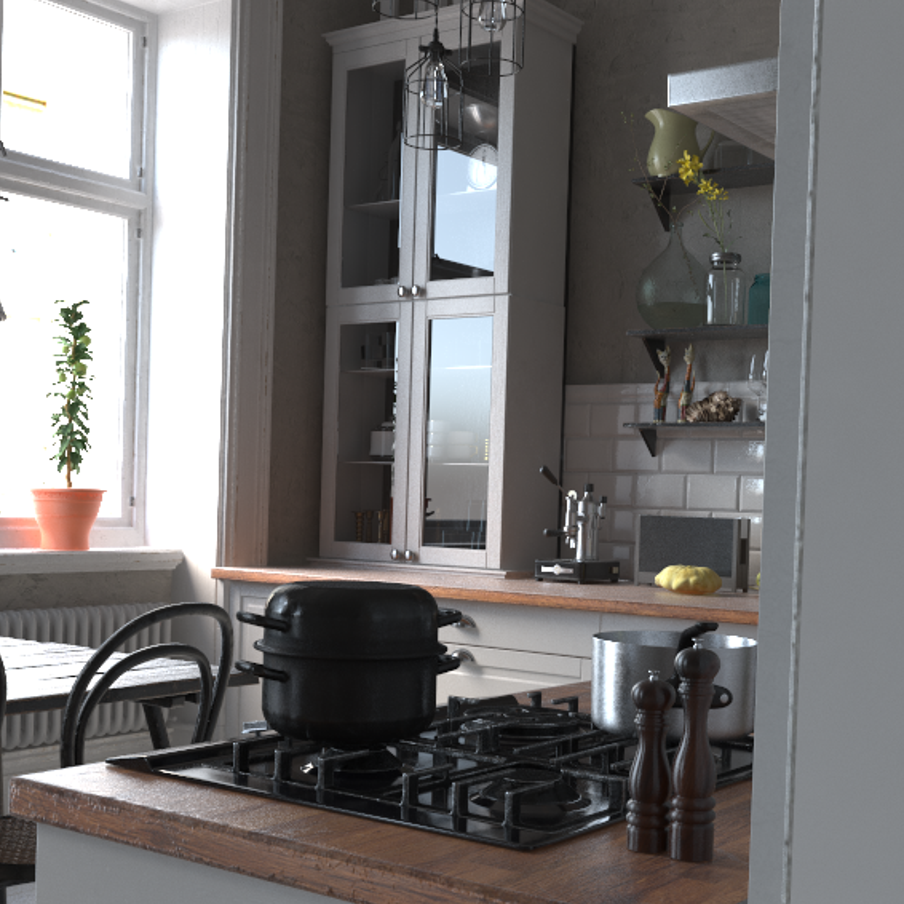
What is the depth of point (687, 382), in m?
4.537
